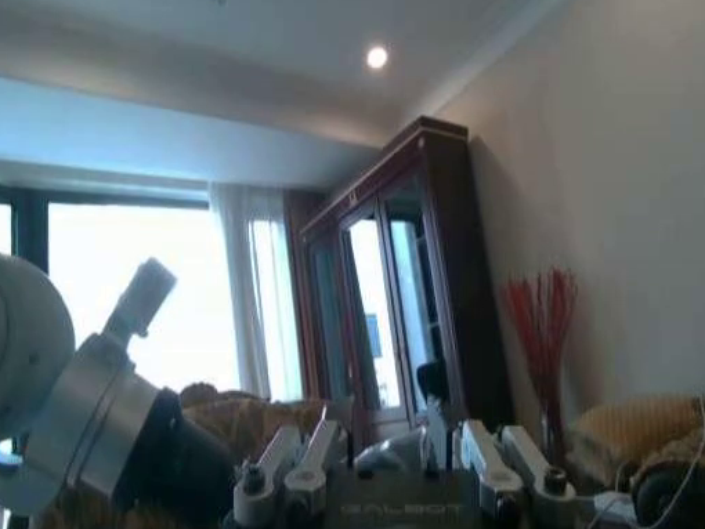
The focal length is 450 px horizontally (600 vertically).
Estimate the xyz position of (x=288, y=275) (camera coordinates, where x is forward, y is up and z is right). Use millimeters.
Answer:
(3953, -70, -559)

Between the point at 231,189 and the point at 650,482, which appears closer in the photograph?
the point at 650,482

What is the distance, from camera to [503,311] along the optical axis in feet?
8.866

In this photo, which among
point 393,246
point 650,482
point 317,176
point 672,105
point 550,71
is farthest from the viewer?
point 317,176

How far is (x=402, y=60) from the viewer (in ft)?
9.683

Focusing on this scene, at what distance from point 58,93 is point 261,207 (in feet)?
5.998

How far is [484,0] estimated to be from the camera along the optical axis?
2583mm

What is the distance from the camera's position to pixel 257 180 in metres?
3.558

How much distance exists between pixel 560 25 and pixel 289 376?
272.0 cm

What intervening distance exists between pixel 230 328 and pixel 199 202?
83.9cm

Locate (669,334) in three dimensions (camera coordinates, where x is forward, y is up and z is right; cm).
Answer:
(196.2, -23.7, 142.4)

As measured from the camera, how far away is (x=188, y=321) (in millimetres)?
3550

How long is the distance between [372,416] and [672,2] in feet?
7.983

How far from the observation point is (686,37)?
1.915m

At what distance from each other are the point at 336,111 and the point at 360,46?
52.0cm

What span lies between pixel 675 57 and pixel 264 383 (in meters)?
3.029

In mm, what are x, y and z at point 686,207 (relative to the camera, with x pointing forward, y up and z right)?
(1914, 186, 1460)

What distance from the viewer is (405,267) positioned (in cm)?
282.9

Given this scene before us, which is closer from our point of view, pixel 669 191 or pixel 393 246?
pixel 669 191

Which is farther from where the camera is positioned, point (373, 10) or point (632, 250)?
point (373, 10)

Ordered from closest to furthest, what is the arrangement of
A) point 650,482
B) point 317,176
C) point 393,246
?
point 650,482 → point 393,246 → point 317,176

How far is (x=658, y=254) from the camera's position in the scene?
200.2 cm

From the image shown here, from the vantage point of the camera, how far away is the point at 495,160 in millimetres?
2777
